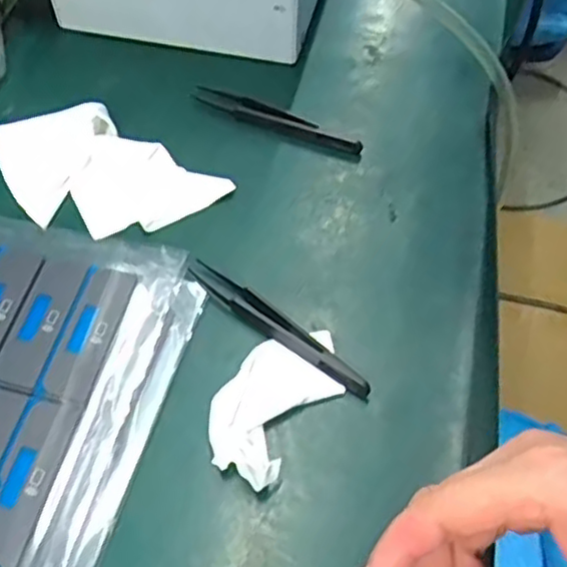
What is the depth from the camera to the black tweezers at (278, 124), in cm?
41.7
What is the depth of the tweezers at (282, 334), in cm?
34.3
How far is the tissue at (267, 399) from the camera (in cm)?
32.0
